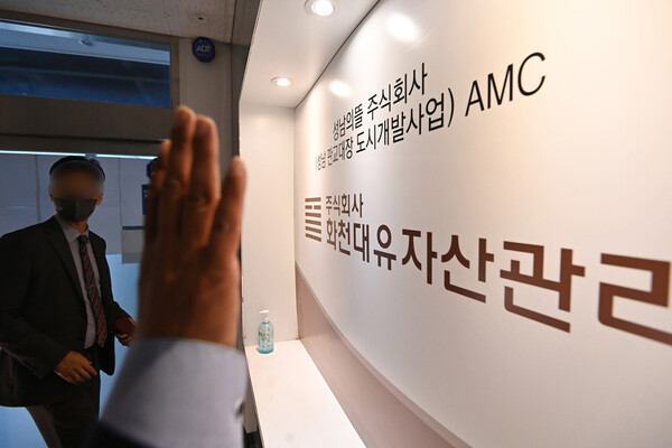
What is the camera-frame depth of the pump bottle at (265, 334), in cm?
142.3
